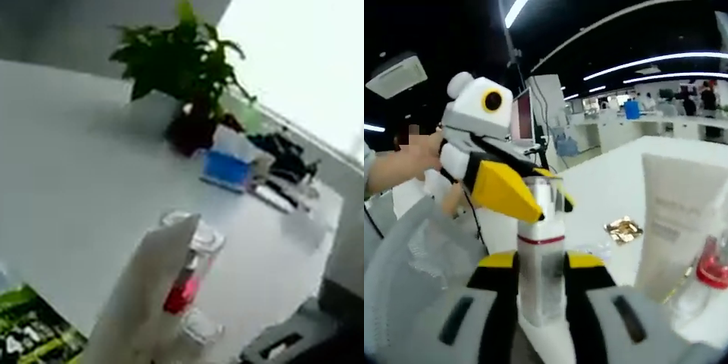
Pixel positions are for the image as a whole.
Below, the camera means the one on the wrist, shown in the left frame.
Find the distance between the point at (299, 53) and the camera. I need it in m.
It's roughly 2.242m from the lens.
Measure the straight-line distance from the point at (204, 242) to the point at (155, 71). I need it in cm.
Estimated: 81.4cm.
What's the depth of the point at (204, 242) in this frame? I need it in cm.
About 22.7cm.
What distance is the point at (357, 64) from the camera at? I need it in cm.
Close to 213.0cm.
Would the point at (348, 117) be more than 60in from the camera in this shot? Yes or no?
Yes.
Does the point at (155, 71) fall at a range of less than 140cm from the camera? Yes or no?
Yes.
